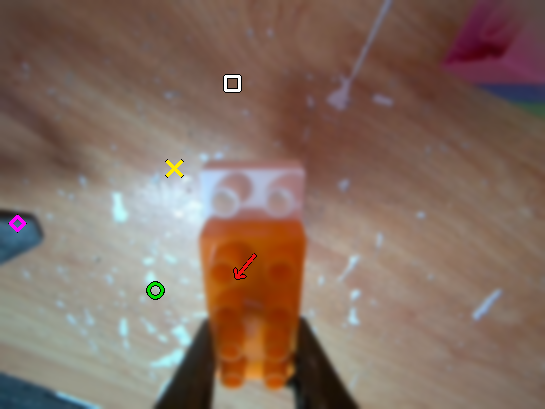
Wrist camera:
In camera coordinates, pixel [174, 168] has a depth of 0.127 metres.
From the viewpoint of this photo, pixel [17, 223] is 0.097 metres away.
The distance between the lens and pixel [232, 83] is 0.110 metres.
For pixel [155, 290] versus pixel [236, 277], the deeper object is pixel [155, 290].
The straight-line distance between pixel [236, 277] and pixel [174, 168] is 0.083 metres.
